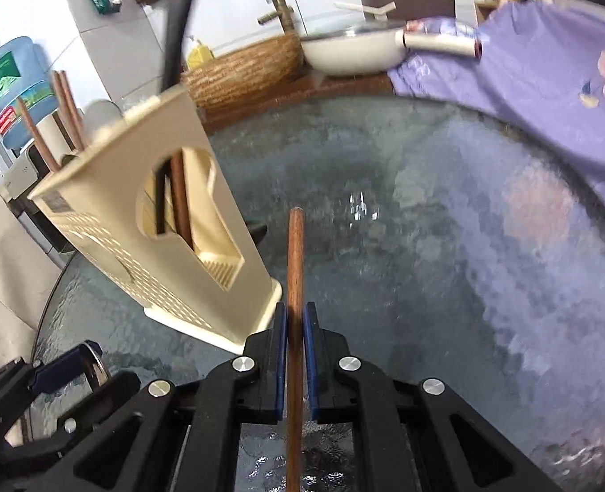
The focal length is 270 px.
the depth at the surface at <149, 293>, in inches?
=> 5.9 inches
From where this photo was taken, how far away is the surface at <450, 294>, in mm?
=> 165 millimeters
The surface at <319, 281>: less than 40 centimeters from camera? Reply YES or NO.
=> YES
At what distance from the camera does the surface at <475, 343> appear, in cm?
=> 13.6 centimeters
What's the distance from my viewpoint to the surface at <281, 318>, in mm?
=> 108 millimeters
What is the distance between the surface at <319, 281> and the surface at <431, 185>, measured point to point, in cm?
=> 14.8 centimeters
